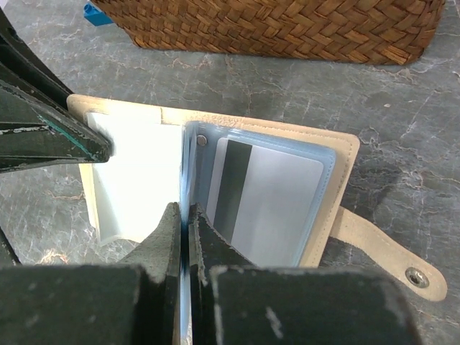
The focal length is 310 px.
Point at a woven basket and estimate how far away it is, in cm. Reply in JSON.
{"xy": [367, 31], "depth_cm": 17.6}
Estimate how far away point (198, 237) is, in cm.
9.8
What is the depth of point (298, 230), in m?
0.151
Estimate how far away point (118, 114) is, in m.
0.172
